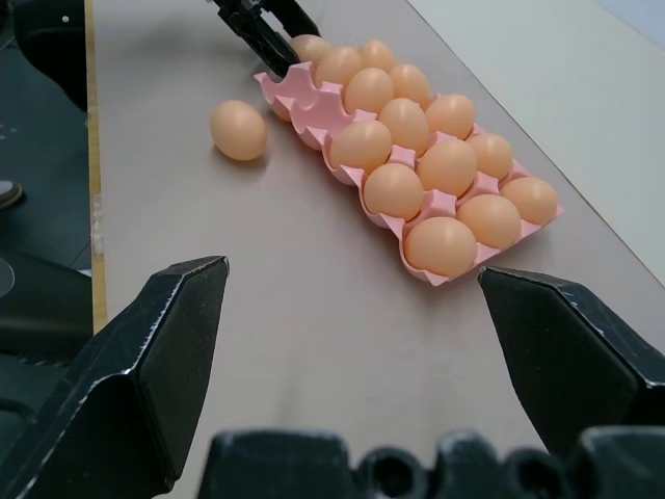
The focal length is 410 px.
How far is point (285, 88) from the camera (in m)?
0.352
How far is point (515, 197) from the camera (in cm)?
28.4
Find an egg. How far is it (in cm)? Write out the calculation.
Location: (393, 192)
Edges: (365, 184), (423, 196)
Size in the image = √((423 − 365)² + (196 − 184)²) = 59 px
Physical size ≈ 3.8 cm
Depth = focal length × physical size / size in the image = 410 × 3.8 / 59 = 26.4 cm
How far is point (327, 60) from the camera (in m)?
0.346
